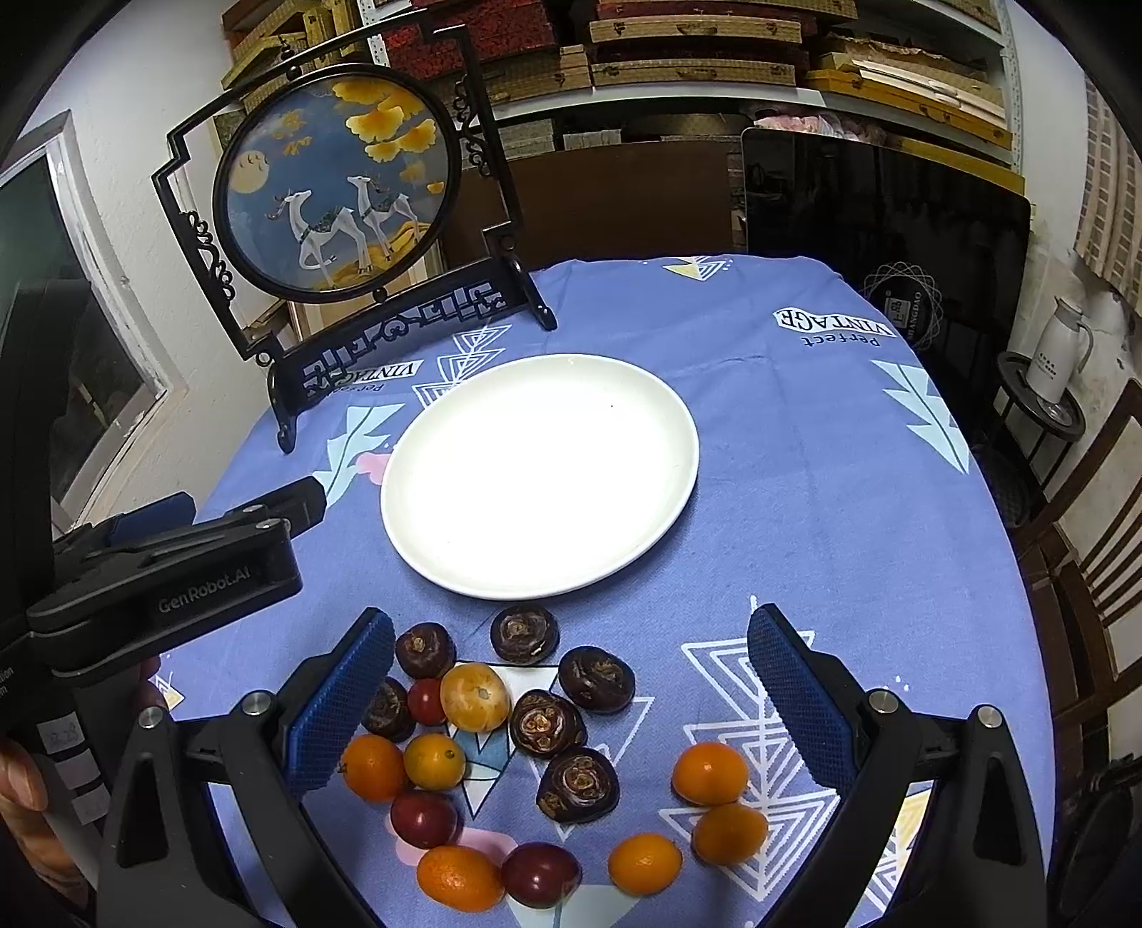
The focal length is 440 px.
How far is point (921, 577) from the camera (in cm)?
23.3
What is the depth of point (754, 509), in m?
0.304
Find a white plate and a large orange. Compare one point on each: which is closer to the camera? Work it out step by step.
White plate: at (544, 472), depth ≈ 36.0 cm
Large orange: at (711, 774), depth ≈ 17.7 cm
Compare the depths: 17.7 < 36.0
Closer: large orange
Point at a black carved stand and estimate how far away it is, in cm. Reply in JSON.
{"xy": [493, 285], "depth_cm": 53.6}
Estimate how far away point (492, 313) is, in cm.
56.4
